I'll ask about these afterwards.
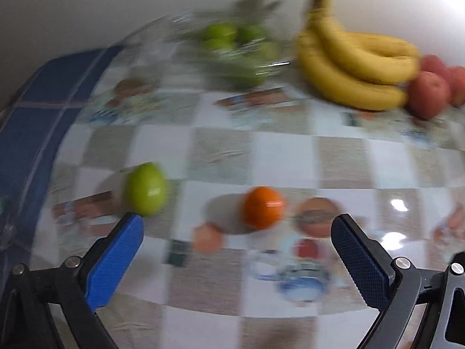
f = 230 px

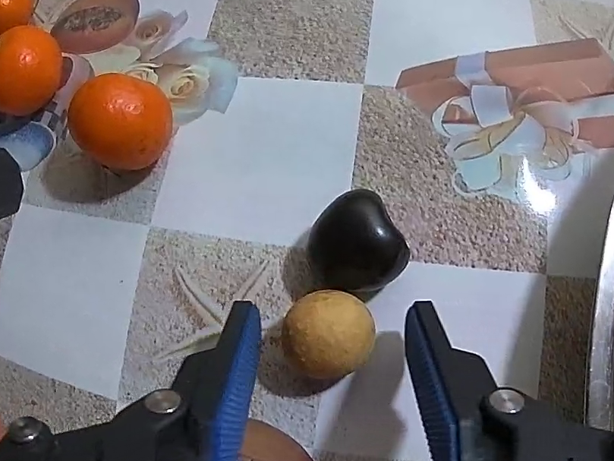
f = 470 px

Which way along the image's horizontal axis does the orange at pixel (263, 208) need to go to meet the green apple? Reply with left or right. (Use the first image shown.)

left

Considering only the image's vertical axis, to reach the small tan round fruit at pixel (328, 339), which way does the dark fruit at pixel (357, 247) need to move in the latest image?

down

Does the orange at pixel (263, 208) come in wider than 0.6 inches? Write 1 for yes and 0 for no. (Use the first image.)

1

